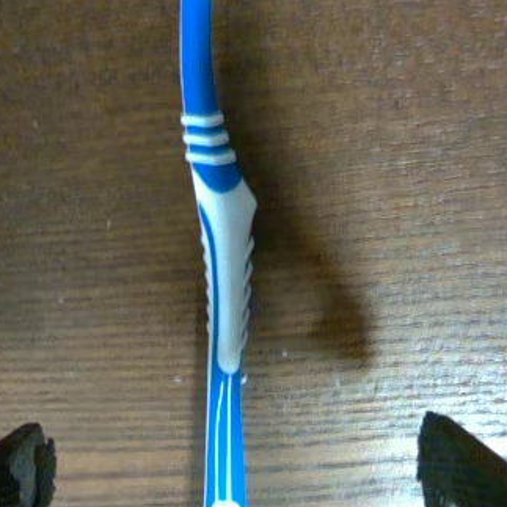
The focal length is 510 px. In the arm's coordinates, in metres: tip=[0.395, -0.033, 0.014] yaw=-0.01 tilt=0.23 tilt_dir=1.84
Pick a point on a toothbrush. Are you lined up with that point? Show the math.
Toothbrush: pixel (226, 203)
Spot straight below the gripper: (218, 409)
Error right in the picture ~ 0.002 m
Error up in the picture ~ 0.045 m
Picture right, in the arm's axes = (cos(yaw), sin(yaw)) = (cos(-0.01), sin(-0.01)) = (1.000, -0.010)
Picture up, in the arm's axes = (-sin(yaw), cos(yaw)) = (0.010, 1.000)
Move = error right * picture right + error up * picture up = 0.002 * (1.000, -0.010) + 0.045 * (0.010, 1.000) = (0.002, 0.045) m
Goal = tip + move = (0.395, -0.033) + (0.002, 0.045) = (0.397, 0.012) m
Distance to move = sqrt(0.002**2 + 0.045**2) = 0.045 m
Lined up (within 0.02 m)? 0.045 >= 0.02, so no
